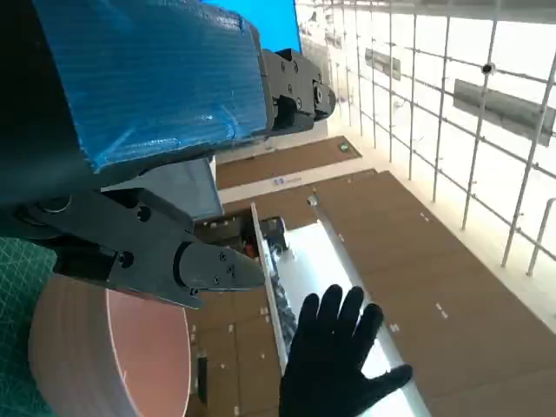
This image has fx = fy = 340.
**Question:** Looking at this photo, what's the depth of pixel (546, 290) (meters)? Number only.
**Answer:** 2.4

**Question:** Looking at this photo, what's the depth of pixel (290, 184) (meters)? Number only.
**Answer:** 4.0

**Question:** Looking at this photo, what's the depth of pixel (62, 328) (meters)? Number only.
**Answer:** 0.3

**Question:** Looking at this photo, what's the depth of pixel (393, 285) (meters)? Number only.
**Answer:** 2.5

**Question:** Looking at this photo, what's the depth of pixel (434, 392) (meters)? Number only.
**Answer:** 1.9

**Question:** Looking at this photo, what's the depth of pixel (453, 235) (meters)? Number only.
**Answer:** 2.8

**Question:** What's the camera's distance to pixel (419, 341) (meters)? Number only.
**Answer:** 2.1

